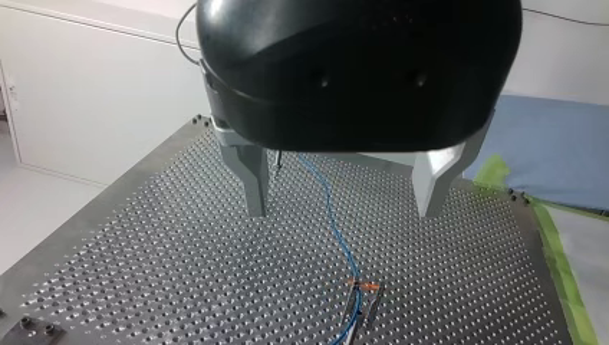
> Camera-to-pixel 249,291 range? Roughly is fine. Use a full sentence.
Pixel 249,291 sits 62 cm from the camera.
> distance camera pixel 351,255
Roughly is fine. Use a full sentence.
Measured from the camera, pixel 351,255 is 72 cm away.
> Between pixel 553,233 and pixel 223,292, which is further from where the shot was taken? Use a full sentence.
Of pixel 223,292 and pixel 553,233, the one with the larger depth is pixel 553,233.
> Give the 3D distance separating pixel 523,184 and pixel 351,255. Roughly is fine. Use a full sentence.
Taking depth into account, pixel 523,184 and pixel 351,255 are 56 cm apart.
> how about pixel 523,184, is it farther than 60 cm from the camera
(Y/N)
Y
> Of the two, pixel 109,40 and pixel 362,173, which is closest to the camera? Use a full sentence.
Of pixel 109,40 and pixel 362,173, the camera is closer to pixel 362,173.
